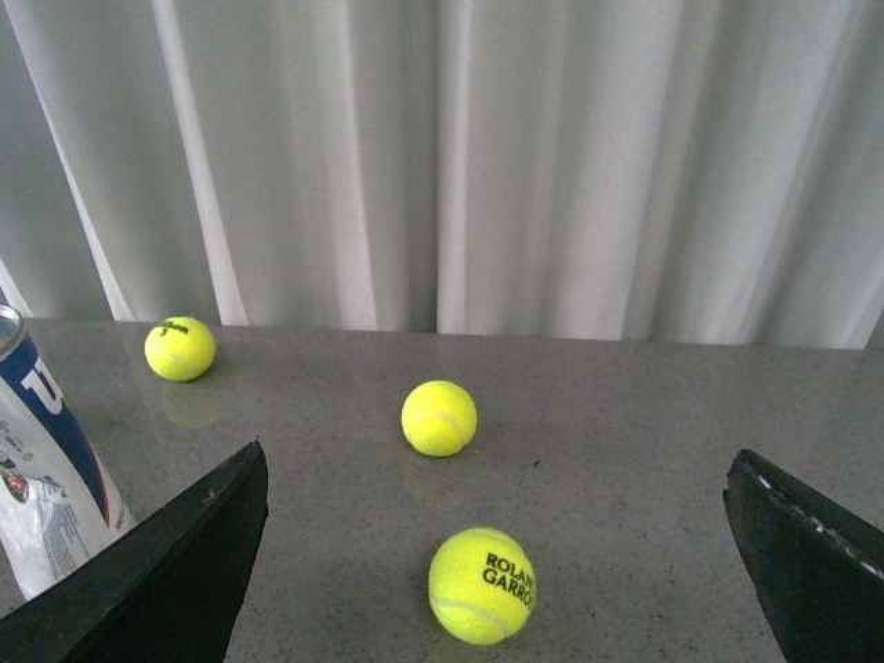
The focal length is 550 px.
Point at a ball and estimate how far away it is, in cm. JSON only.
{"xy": [484, 586], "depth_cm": 32.6}
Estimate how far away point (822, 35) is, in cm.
50.1
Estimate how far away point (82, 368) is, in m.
0.621
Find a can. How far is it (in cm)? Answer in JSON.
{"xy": [62, 510], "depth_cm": 28.2}
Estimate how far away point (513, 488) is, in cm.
47.0
